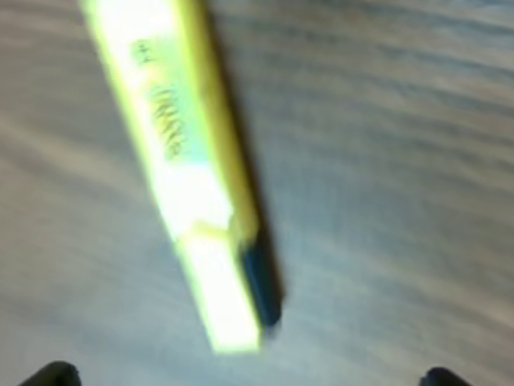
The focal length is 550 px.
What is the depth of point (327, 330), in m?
0.180
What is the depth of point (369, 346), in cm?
17.9
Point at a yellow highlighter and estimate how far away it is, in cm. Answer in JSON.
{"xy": [141, 2], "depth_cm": 12.7}
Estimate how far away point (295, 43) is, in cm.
13.8
